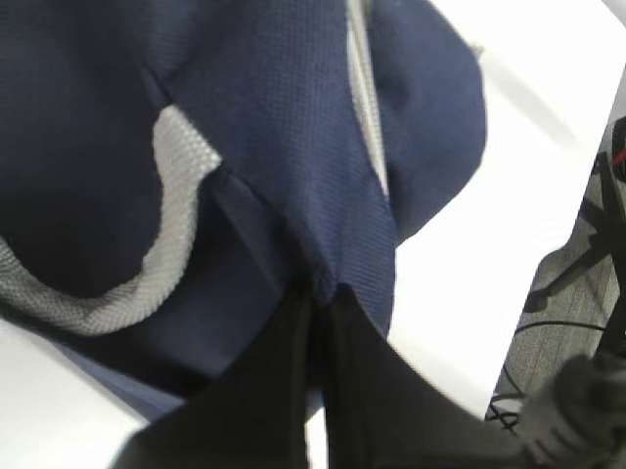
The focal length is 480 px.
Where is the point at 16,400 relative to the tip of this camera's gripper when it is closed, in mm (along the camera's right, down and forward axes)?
(-156, 63, 131)

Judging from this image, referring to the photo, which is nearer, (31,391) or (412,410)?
(412,410)

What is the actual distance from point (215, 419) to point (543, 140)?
0.52m

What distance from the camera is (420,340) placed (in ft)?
1.22

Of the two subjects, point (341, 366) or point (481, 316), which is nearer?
point (341, 366)

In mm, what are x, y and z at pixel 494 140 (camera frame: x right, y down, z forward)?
(177, -76, 473)

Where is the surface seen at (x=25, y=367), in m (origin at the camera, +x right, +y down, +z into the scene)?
(-0.152, 0.079, 0.257)

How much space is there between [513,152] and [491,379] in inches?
8.70

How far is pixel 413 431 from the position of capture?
60 mm

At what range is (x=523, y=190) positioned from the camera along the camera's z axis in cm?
47.2

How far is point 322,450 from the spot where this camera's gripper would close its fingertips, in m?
0.23

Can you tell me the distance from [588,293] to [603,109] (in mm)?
1097

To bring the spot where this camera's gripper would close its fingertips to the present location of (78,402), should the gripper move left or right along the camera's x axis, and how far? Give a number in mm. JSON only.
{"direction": "left", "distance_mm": 129}

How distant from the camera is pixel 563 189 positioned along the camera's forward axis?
19.66 inches

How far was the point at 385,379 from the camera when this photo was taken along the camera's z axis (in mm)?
76

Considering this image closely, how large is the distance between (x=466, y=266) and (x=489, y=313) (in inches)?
1.72

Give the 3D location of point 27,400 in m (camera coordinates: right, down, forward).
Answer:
(-0.149, 0.095, 0.254)

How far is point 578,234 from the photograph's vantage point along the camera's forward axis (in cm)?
152.3

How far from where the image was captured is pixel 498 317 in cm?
41.3

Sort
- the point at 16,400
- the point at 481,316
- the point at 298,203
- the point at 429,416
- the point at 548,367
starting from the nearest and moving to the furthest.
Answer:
the point at 429,416 < the point at 298,203 < the point at 16,400 < the point at 481,316 < the point at 548,367

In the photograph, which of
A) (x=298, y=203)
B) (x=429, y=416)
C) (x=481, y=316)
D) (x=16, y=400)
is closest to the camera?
(x=429, y=416)

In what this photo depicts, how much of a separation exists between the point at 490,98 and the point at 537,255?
0.16m

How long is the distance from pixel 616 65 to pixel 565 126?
16.4 centimetres

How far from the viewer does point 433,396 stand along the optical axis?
72 millimetres

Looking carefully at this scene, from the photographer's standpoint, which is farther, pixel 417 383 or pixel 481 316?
pixel 481 316

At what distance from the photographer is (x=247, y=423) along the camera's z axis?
6.1 cm

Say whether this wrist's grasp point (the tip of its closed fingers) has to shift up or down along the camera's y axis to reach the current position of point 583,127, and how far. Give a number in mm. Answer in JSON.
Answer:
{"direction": "up", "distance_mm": 133}
